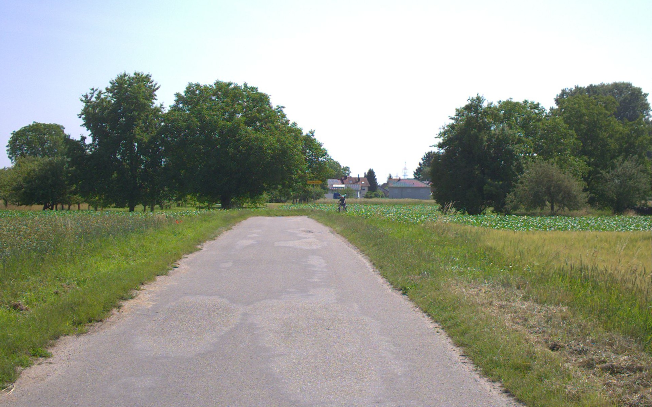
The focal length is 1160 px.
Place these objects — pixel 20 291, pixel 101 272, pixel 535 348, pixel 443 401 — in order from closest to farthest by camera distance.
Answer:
1. pixel 443 401
2. pixel 535 348
3. pixel 20 291
4. pixel 101 272

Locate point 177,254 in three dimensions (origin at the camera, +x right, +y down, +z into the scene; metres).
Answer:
(-2.89, 1.09, 23.04)

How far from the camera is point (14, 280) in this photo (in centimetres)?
1505

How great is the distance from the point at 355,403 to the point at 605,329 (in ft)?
12.1

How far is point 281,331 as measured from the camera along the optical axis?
11.7 metres

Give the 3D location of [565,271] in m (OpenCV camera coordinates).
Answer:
(3.19, 0.95, 15.34)

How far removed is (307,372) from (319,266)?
1185 cm

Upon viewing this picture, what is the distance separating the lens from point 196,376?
29.2 feet

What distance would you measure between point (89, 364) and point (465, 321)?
3998mm

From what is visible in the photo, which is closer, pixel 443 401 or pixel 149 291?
pixel 443 401

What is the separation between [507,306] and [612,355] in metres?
3.61

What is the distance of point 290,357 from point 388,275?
31.3ft

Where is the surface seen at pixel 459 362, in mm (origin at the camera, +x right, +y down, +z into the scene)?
(1174, 1401, 10027)

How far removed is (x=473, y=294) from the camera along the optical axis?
46.9ft

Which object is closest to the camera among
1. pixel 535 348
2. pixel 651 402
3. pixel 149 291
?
pixel 651 402

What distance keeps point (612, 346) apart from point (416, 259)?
31.8 feet

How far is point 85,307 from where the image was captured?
515 inches

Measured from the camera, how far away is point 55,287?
15.4 m

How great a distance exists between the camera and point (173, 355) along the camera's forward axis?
10.2m

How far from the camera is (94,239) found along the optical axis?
23.7 m

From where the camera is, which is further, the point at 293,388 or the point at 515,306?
the point at 515,306

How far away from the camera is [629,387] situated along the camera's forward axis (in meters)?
8.57

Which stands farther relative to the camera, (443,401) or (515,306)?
(515,306)
